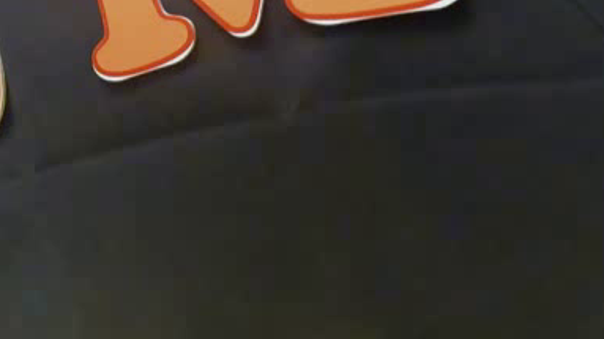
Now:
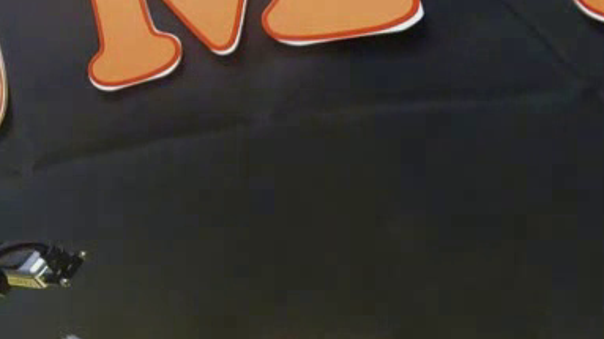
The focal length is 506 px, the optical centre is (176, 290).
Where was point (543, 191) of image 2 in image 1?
[595, 185]
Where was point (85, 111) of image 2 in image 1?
[91, 105]
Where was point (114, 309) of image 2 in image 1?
[125, 323]
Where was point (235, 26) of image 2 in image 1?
[255, 5]
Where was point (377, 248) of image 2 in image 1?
[418, 250]
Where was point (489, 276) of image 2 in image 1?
[539, 279]
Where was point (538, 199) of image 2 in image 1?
[590, 194]
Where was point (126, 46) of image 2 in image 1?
[134, 32]
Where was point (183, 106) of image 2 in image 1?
[199, 96]
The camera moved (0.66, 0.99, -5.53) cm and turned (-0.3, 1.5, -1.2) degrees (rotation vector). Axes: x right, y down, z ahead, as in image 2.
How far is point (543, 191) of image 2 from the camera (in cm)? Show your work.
Same point in image 1: (595, 185)
Lens distortion: too large to triangulate
Estimated depth ≈ 37.7 cm
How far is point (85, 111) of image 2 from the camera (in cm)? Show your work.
Same point in image 1: (91, 105)
Lens distortion: too large to triangulate
Estimated depth ≈ 55.5 cm
